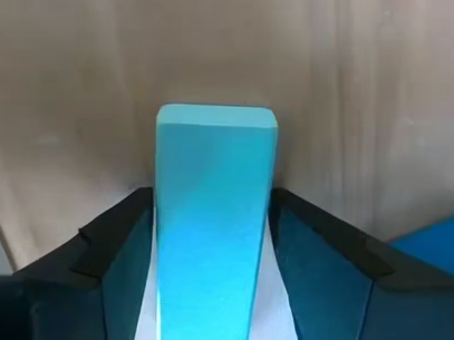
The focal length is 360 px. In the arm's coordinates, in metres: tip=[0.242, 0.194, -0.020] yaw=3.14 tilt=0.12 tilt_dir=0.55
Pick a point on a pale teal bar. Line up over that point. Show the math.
Pale teal bar: at (214, 217)
Where the gripper would land: (218, 207)
Offset right in the picture: about -0.001 m
Offset up in the picture: about 0.005 m, after correcting for the viewing angle (in raw pixels, the point is below the landing spot)
Picture right, in the arm's axes = (cos(yaw), sin(yaw)) = (cos(3.14), sin(3.14)) = (-1.000, 0.002)
Picture up, in the arm's axes = (-sin(yaw), cos(yaw)) = (-0.002, -1.000)
Move = offset right * picture right + offset up * picture up = -0.001 * (-1.000, 0.002) + 0.005 * (-0.002, -1.000) = (0.001, -0.005) m
New position = tip + move = (0.242, 0.194) + (0.001, -0.005) = (0.243, 0.189) m
Length of the move = sqrt(0.001^2 + (-0.005)^2) = 0.005 m
Lined up before the move (within 0.02 m)? 0.005 < 0.02, so yes
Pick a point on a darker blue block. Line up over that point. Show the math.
Darker blue block: at (450, 250)
Where the gripper would land: (218, 207)
Offset right in the picture: about 0.064 m
Offset up in the picture: about -0.005 m
Picture right, in the arm's axes = (cos(yaw), sin(yaw)) = (cos(3.14), sin(3.14)) = (-1.000, 0.002)
Picture up, in the arm's axes = (-sin(yaw), cos(yaw)) = (-0.002, -1.000)
Move = offset right * picture right + offset up * picture up = 0.064 * (-1.000, 0.002) + (-0.005) * (-0.002, -1.000) = (-0.064, 0.005) m
New position = tip + move = (0.242, 0.194) + (-0.064, 0.005) = (0.178, 0.199) m
Length of the move = sqrt((-0.064)^2 + 0.005^2) = 0.064 m
Lined up before the move (within 0.02 m)? 0.064 >= 0.02, so no
